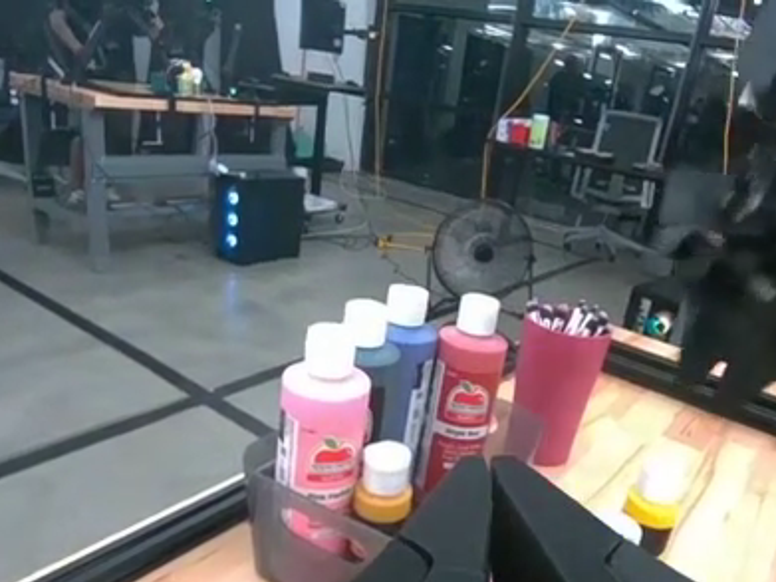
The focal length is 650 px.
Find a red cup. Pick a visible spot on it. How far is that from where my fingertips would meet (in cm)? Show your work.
Where the fingertips would meet: pixel (500, 476), depth ≈ 11.0 cm
Red cup: pixel (560, 382), depth ≈ 54.0 cm
Ahead = object depth - fingertip depth = 54.0 - 11.0 = 43.0 cm
Right of the fingertips ≈ 9.1 cm
Down from the fingertips ≈ -0.3 cm
Distance = √(ahead² + right² + down²) = √(43.0² + 9.1² + (-0.3)²) = 44.0 cm
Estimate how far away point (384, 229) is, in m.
4.632
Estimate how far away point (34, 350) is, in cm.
237.0
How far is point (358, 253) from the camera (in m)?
4.145
